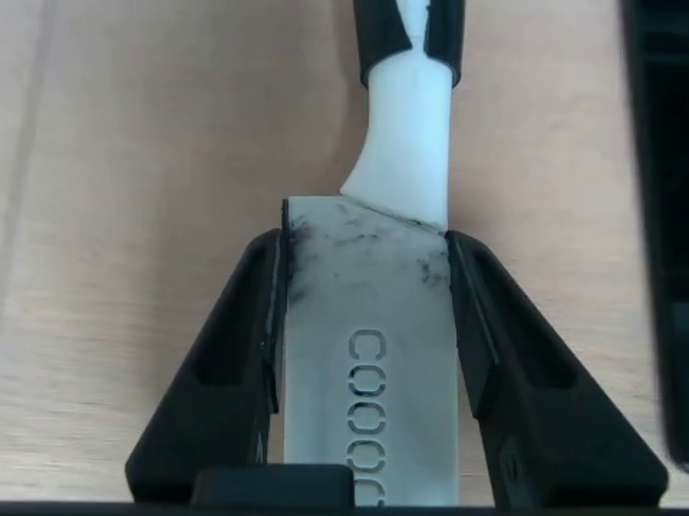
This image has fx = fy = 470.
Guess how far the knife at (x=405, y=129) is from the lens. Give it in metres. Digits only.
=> 0.127
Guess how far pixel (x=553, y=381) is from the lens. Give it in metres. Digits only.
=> 0.086
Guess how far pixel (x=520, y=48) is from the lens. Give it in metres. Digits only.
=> 0.165
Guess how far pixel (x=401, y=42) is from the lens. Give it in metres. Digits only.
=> 0.129
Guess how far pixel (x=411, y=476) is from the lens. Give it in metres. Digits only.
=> 0.116
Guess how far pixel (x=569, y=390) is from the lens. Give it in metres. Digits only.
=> 0.080
